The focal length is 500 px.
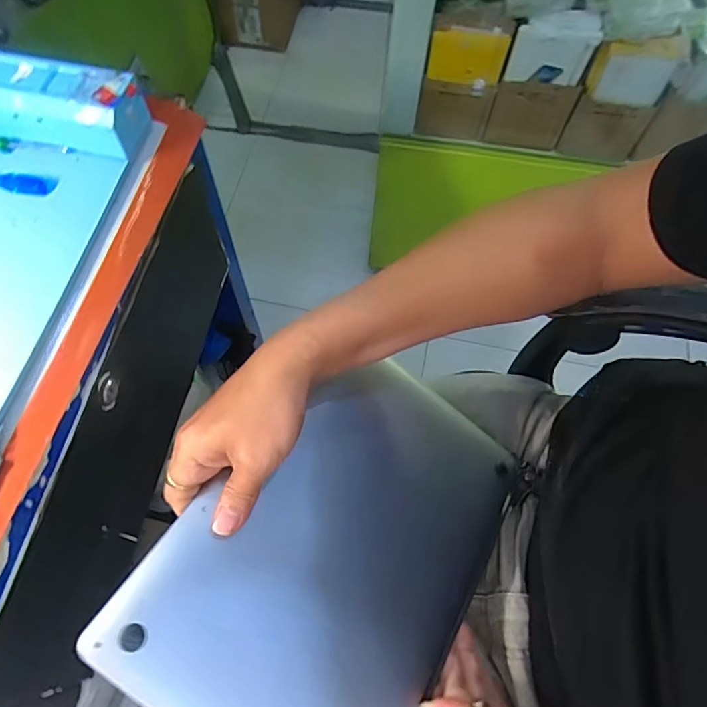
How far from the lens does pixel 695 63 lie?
754mm

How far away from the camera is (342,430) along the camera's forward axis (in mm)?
403

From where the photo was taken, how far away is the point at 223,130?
1.530 metres

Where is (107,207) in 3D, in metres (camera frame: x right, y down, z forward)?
(-0.194, -0.114, 0.382)

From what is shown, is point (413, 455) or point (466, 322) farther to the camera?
point (413, 455)

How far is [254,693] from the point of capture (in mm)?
305

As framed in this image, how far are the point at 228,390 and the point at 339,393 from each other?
0.371ft

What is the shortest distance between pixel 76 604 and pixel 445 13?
0.873 m

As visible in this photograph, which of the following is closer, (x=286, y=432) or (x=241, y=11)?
(x=286, y=432)

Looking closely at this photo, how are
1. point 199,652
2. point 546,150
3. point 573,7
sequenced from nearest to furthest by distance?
point 199,652, point 573,7, point 546,150

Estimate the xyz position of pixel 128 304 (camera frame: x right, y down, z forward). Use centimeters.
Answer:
(-18.7, -4.0, 40.3)

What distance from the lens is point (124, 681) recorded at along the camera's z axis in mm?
272

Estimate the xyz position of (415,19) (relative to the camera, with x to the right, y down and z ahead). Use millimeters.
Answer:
(86, -475, 733)

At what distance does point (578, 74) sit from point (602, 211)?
1.877 ft

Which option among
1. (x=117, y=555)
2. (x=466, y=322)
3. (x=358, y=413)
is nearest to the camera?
(x=466, y=322)

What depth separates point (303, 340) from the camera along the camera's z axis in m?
0.322

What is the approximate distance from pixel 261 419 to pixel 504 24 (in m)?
0.696

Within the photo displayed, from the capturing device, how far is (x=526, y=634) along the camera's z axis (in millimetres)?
401

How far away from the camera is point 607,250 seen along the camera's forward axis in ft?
1.120

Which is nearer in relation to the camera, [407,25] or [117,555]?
[117,555]

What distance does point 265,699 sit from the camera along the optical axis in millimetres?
306

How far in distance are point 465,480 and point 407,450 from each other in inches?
2.26

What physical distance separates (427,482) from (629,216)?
244 millimetres
